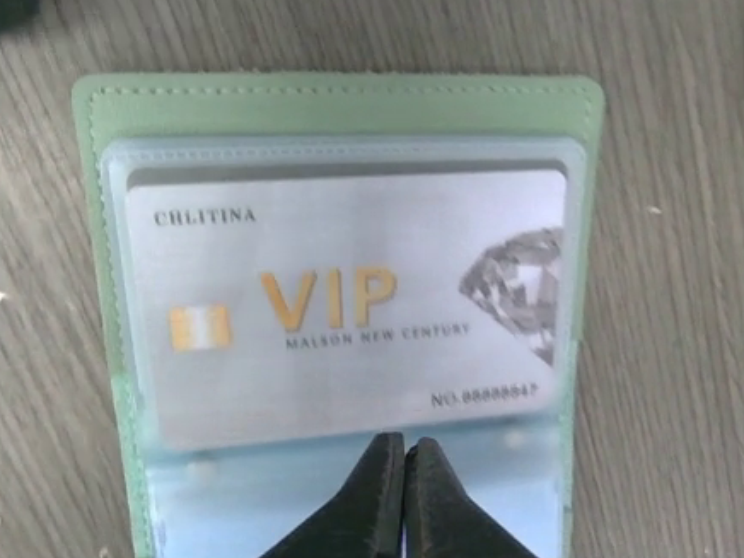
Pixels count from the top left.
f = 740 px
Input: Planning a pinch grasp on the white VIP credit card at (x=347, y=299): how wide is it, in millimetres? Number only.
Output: 54
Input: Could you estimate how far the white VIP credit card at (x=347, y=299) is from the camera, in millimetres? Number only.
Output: 148
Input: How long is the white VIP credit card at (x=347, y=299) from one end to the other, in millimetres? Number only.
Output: 91
